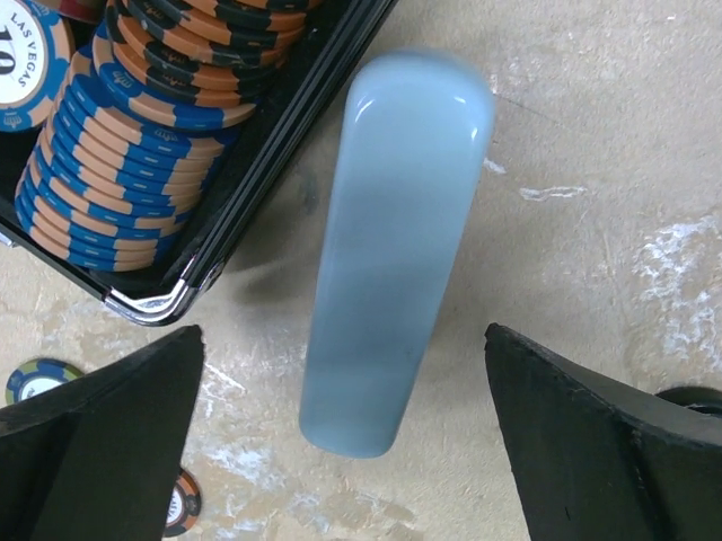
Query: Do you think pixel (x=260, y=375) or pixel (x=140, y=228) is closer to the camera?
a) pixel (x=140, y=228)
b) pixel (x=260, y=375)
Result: a) pixel (x=140, y=228)
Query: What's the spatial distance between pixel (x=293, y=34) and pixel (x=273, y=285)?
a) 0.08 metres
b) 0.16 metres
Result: a) 0.08 metres
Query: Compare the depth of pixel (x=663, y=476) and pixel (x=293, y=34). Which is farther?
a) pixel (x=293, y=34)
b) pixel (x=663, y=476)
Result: a) pixel (x=293, y=34)
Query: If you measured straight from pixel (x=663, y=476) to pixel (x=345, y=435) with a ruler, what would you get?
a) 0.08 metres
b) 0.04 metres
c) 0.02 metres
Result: a) 0.08 metres
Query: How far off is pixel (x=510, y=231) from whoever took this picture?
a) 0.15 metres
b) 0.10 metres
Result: a) 0.15 metres
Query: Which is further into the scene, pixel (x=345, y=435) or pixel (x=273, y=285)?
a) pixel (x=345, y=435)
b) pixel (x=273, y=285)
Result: b) pixel (x=273, y=285)
